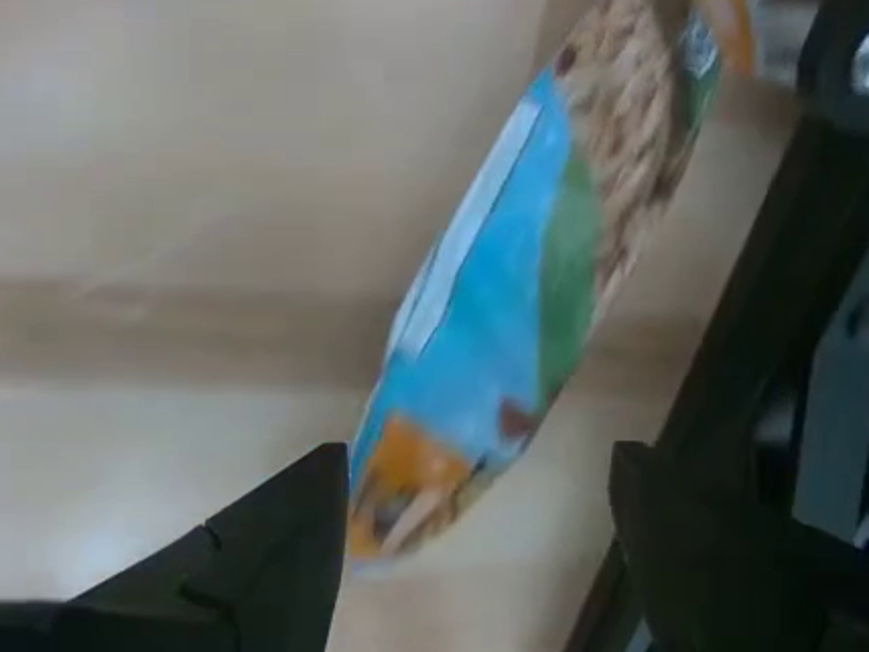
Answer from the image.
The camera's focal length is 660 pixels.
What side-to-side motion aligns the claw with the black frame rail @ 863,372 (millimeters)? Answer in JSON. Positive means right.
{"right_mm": 90}

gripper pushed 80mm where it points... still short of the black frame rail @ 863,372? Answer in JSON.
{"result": false}

